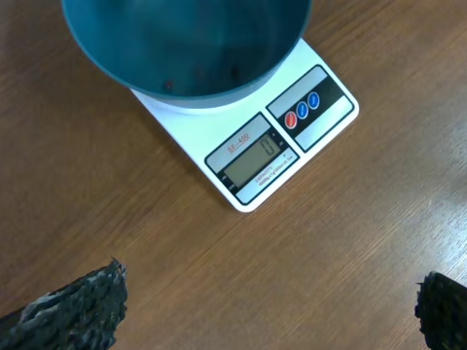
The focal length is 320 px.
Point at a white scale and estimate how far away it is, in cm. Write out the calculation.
Position in the image: (250, 142)
Edges: (188, 155), (309, 47)
Size in the image = √((309 − 188)² + (155 − 47)²) = 162 px
Actual size ≈ 15.2 cm
Depth = focal length × actual size / size in the image = 320 × 15.2 / 162 = 30.0 cm
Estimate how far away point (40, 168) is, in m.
0.288
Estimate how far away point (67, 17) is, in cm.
20.1
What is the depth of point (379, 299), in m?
0.292
